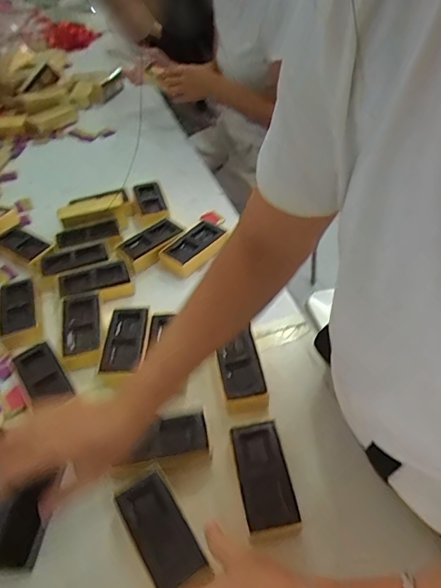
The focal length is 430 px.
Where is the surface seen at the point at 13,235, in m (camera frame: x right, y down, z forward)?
(-0.375, -0.107, 0.780)

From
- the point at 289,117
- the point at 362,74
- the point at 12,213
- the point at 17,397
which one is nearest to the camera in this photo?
the point at 362,74

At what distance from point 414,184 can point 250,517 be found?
0.355 m

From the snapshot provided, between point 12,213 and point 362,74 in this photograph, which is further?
point 12,213

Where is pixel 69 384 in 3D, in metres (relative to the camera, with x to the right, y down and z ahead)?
(-0.204, 0.121, 0.579)

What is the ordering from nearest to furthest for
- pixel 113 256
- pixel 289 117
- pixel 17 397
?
pixel 289 117 < pixel 17 397 < pixel 113 256

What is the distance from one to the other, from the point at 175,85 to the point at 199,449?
2.772 ft

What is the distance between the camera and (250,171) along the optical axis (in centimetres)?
120.1

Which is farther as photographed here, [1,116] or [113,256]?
[1,116]

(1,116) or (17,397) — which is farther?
(1,116)

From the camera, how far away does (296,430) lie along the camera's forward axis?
1.743ft

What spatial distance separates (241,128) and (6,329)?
837 mm

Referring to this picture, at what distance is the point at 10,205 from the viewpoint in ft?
2.822

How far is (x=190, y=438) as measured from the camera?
49.7 centimetres

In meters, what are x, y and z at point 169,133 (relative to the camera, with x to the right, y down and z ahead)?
(-0.133, -0.416, 1.117)

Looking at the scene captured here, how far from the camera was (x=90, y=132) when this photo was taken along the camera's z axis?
1.134m

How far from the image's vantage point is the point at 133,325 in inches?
23.65

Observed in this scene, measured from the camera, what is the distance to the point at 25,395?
1.855 ft

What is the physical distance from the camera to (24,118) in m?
1.168

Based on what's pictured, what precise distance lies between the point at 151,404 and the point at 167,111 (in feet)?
3.111

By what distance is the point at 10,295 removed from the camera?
2.134 ft

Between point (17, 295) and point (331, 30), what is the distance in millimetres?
584

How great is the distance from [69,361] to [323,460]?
350 mm
